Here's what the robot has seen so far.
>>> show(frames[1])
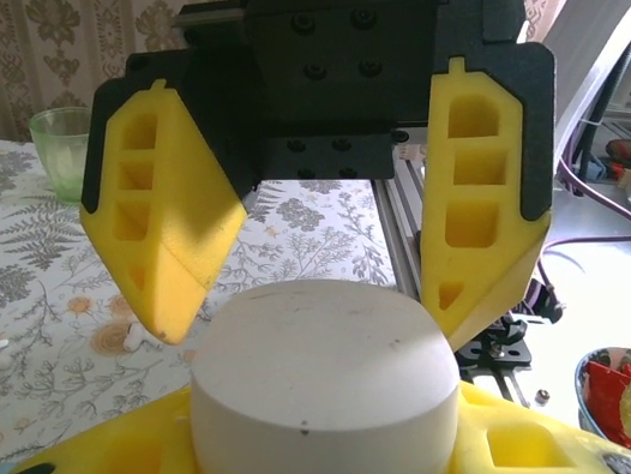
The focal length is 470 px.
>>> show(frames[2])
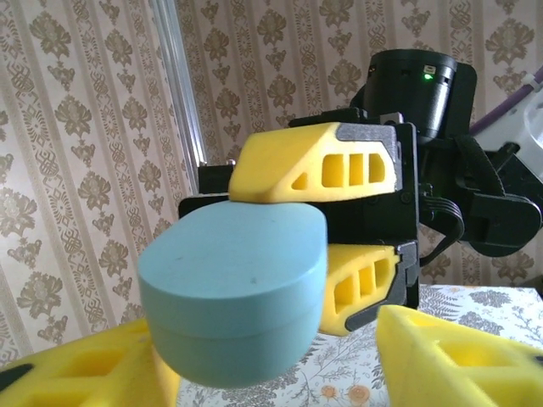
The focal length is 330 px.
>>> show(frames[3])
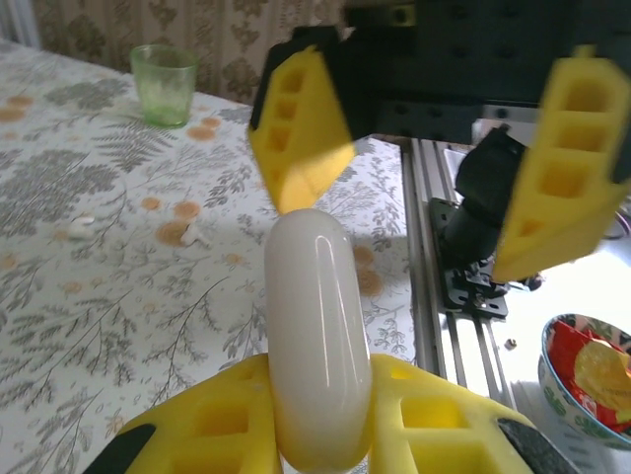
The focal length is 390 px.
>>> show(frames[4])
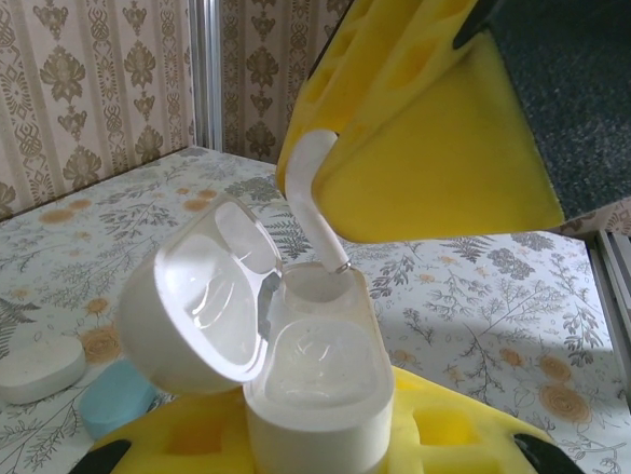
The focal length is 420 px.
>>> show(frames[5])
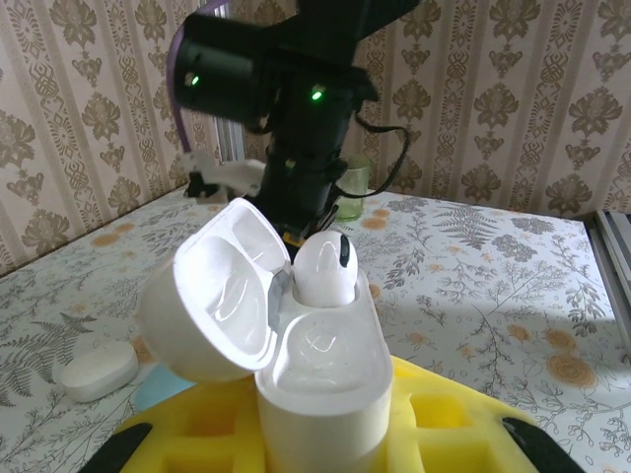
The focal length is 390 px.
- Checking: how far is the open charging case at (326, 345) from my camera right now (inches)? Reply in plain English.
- The range from the camera to the open charging case at (326, 345) is 2.6 in.
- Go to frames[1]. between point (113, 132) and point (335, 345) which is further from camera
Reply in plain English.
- Of the two, point (113, 132) and point (335, 345), the farther is point (113, 132).
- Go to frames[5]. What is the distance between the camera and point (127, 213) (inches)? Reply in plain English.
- Measured from the camera, point (127, 213) is 26.6 in away.
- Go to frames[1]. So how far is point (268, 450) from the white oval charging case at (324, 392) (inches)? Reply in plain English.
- The real-world distance between point (268, 450) and the white oval charging case at (324, 392) is approximately 0.4 in.
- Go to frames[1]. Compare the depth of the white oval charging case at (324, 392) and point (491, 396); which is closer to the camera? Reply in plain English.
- Comparing the white oval charging case at (324, 392) with point (491, 396), the nearer to the camera is the white oval charging case at (324, 392).
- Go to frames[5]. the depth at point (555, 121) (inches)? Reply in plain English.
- The estimated depth of point (555, 121) from the camera is 23.9 in.
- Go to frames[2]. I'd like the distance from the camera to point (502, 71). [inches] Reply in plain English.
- Point (502, 71) has a depth from the camera of 22.6 in.
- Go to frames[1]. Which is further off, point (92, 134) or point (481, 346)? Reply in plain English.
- When point (92, 134) and point (481, 346) are compared by camera distance, the farther is point (481, 346).
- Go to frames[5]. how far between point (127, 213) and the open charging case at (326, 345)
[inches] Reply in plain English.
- Going straight from point (127, 213) to the open charging case at (326, 345) covers 27.6 in.
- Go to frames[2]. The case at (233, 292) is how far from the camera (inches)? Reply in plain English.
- Looking through the camera, the case at (233, 292) is about 2.1 in away.
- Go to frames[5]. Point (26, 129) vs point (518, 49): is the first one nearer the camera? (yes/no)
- yes
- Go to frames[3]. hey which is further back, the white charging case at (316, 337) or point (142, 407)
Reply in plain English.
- Of the white charging case at (316, 337) and point (142, 407), the more distant from the viewpoint is point (142, 407).
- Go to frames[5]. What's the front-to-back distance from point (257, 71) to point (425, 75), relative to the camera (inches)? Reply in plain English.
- Seen from the camera, point (425, 75) lies further off than point (257, 71) by about 15.7 in.
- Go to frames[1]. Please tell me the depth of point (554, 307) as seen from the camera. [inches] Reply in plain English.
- Looking through the camera, point (554, 307) is about 19.0 in away.
